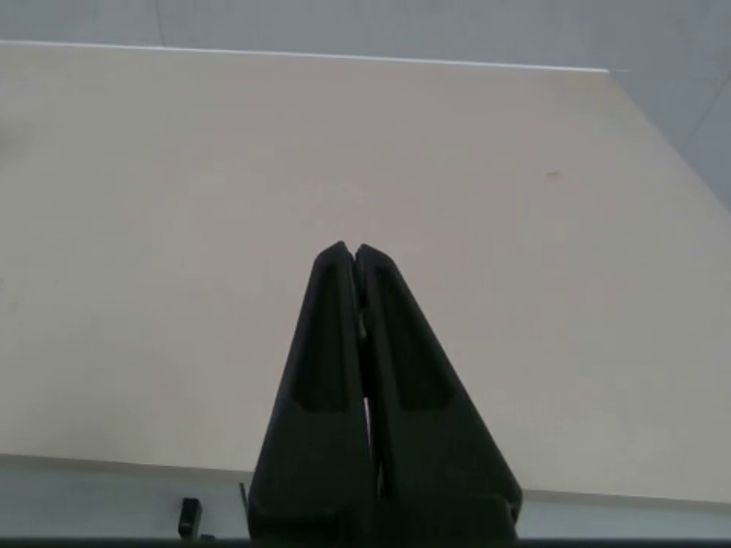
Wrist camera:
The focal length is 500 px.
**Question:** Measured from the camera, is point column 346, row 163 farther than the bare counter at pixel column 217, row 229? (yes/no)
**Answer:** Yes

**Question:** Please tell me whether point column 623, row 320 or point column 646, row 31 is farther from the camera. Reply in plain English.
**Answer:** Of point column 623, row 320 and point column 646, row 31, the camera is farther from point column 646, row 31.

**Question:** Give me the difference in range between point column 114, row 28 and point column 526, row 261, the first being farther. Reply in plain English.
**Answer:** The front-to-back separation from point column 526, row 261 back to point column 114, row 28 is 8.5 inches.

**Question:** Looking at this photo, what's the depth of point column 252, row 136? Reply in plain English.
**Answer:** In camera coordinates, point column 252, row 136 has a depth of 19.8 inches.

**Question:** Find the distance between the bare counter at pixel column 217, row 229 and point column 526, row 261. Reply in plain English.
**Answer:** Straight-line distance, the bare counter at pixel column 217, row 229 to point column 526, row 261: 10.2 inches.

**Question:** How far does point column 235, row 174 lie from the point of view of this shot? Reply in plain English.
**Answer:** The image puts point column 235, row 174 at a depth of 18.2 inches.

